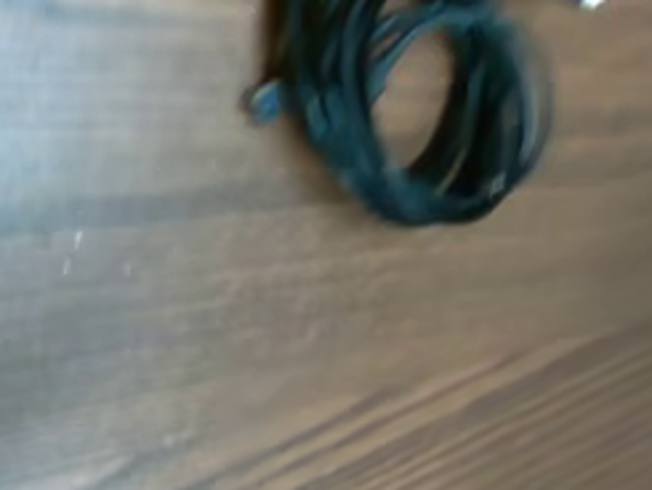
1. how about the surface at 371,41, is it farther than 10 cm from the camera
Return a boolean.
true
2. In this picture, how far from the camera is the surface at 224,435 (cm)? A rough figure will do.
33 cm
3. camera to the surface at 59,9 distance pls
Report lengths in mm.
286 mm
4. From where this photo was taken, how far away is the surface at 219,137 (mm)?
317 mm
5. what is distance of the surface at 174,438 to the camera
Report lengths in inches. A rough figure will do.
12 in
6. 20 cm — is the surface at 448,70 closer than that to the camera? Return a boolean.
false
